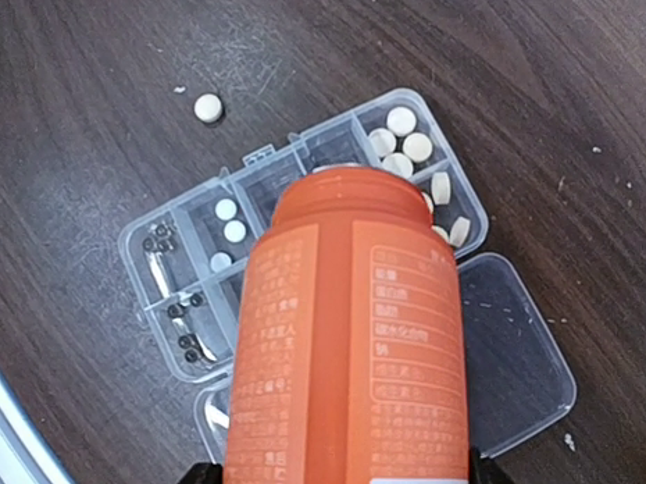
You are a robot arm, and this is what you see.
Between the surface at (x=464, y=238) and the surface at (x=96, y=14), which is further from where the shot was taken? Of the surface at (x=96, y=14) and the surface at (x=464, y=238), the one with the larger depth is the surface at (x=96, y=14).
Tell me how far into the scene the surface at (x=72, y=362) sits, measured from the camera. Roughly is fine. The surface at (x=72, y=362) appears at a camera distance of 18 centimetres.
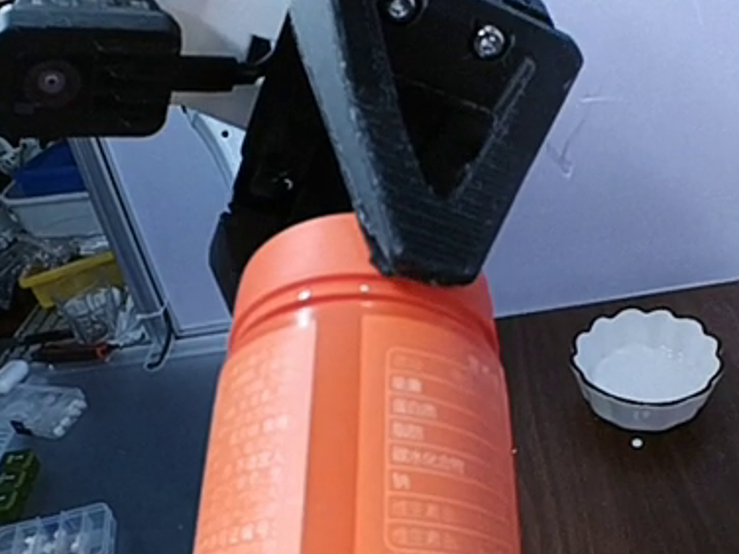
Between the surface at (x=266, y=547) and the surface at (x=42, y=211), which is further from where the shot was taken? Of the surface at (x=42, y=211) and the surface at (x=266, y=547), the one with the larger depth is the surface at (x=42, y=211).
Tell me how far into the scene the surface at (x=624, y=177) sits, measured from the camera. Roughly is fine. The surface at (x=624, y=177) appears at a camera distance of 70 centimetres.
